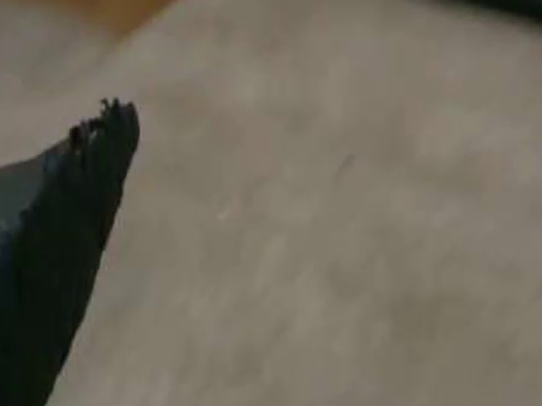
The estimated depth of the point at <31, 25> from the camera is 29.2 inches.
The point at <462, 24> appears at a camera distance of 30.8 inches.
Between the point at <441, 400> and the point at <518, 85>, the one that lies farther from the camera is the point at <518, 85>.
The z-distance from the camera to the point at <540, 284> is 19.2 inches.
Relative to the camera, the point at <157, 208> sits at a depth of 21.3 inches.
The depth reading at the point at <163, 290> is 18.9 inches.
